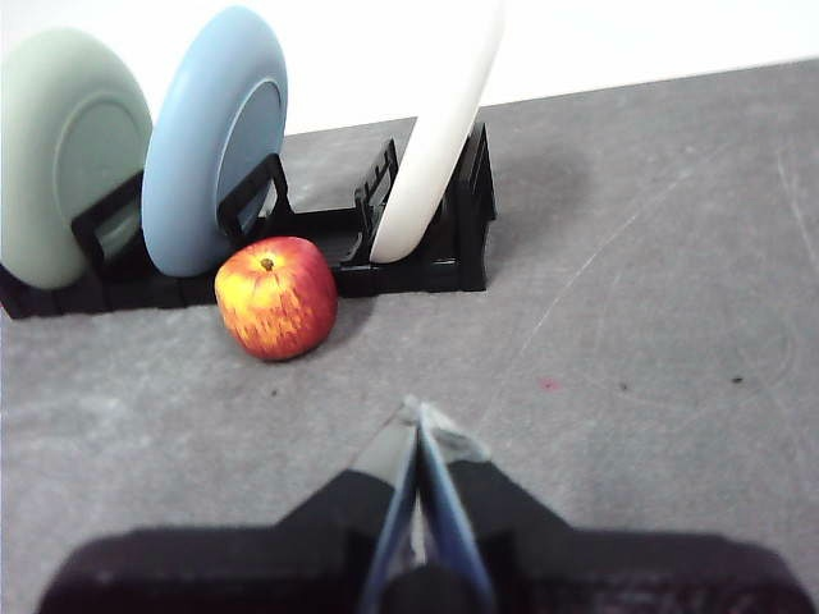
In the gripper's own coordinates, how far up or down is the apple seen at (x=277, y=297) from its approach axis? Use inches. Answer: Go 1.7in down.
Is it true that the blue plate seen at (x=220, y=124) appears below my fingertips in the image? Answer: No.
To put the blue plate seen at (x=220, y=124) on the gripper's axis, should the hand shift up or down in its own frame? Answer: Move the gripper up.
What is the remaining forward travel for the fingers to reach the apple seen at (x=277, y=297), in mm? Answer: 192mm in the pointing direction.
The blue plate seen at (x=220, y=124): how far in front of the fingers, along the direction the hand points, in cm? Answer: 25.4cm more.
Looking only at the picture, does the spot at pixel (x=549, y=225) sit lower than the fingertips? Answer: No.
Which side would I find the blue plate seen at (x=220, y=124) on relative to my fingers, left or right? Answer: Left for the blue plate seen at (x=220, y=124).
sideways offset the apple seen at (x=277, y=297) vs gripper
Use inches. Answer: Around 3.2in to the left.
